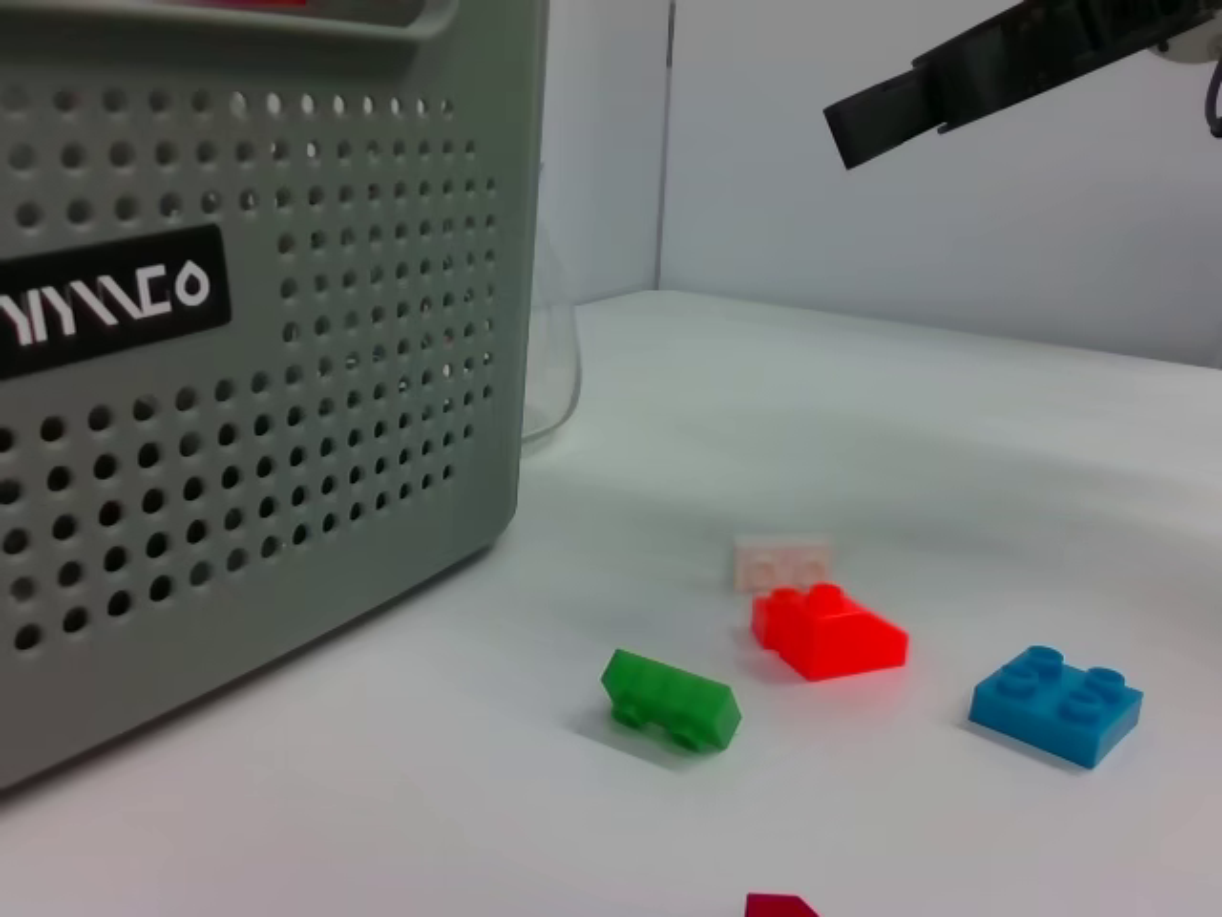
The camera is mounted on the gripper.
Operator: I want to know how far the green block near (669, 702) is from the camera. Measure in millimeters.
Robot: Approximately 274 mm.
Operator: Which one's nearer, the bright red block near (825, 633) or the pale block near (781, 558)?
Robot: The bright red block.
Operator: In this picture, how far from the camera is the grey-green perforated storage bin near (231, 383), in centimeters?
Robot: Approximately 26.3 cm.
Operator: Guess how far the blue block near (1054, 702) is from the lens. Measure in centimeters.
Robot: Approximately 29.1 cm.
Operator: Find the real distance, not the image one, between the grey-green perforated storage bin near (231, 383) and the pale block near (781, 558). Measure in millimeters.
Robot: Approximately 180 mm.
